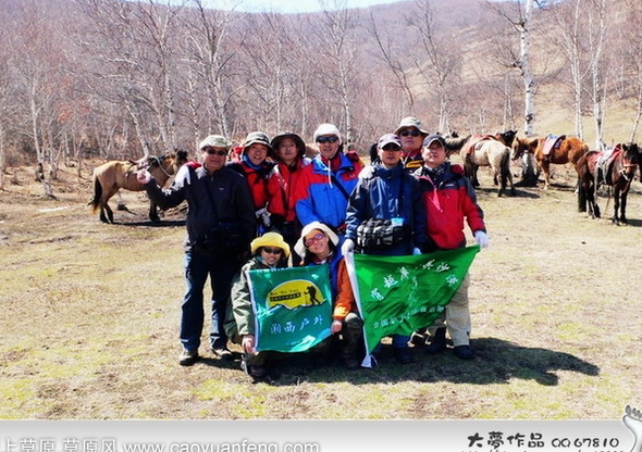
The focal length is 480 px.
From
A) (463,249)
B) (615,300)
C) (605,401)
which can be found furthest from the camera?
(615,300)

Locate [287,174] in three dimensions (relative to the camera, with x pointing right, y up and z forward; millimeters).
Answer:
(-313, 487, 4506)

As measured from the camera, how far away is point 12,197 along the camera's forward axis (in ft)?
61.2

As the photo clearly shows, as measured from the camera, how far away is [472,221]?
14.1 ft

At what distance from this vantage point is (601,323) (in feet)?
16.9

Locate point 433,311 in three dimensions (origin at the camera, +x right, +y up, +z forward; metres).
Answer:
(1.03, -0.78, 4.38)

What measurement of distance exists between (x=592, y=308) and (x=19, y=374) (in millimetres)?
6059

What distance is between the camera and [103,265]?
8.59 m

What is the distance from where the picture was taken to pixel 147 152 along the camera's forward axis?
54.1 ft

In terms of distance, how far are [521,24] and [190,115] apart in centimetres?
1321

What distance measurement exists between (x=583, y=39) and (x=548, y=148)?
18.5m

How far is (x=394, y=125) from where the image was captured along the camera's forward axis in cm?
3952

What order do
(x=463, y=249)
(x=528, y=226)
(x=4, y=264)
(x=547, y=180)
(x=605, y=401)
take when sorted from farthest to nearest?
(x=547, y=180) > (x=528, y=226) > (x=4, y=264) > (x=463, y=249) > (x=605, y=401)

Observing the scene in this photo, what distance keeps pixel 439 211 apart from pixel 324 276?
3.84 ft

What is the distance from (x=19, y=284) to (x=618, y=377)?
7.94m

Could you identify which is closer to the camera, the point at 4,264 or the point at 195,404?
the point at 195,404

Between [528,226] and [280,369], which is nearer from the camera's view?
[280,369]

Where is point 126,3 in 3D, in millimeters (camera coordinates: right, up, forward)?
(-6483, 7427, 15905)

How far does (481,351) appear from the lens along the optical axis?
452cm

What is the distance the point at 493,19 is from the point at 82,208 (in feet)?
87.8

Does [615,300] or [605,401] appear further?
[615,300]

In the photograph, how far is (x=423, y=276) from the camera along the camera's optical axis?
4310 mm

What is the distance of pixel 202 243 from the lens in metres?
4.20
